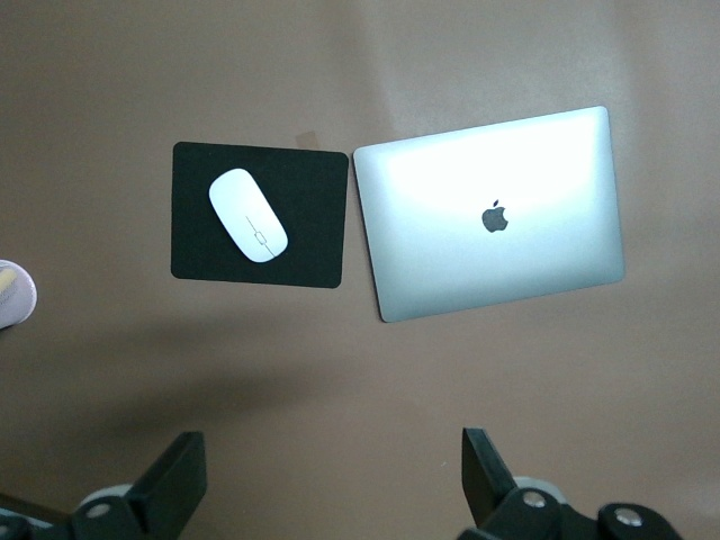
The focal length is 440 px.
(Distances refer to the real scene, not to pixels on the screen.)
The estimated distance from the spot at pixel column 162, row 195 to the spot at pixel column 604, row 425 is 623 millimetres.
The camera is separated from the spot at pixel column 354, row 298 by 533 millimetres.
The camera sees the spot at pixel column 352, row 28 at a depth of 496 millimetres.
In camera coordinates, the spot at pixel column 668, row 221 has a depth of 527 millimetres.
The spot at pixel column 162, row 195 appears at a camera distance of 514 millimetres.
The spot at pixel column 604, row 425 has a depth from the camera of 559 millimetres.
Between the spot at pixel column 354, row 298 and the spot at pixel column 352, row 28, the distance is 313 millimetres.
The spot at pixel column 525, row 114 appears at a camera distance of 510 millimetres.
